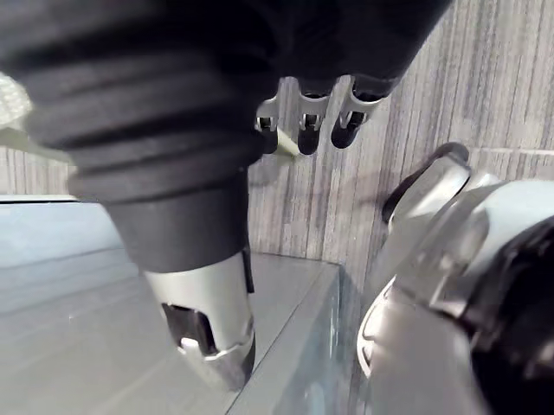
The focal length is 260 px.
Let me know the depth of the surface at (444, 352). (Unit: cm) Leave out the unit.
12.8
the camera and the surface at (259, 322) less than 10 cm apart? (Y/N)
N.
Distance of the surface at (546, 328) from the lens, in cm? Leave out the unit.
11.2
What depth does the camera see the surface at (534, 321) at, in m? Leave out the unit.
0.116
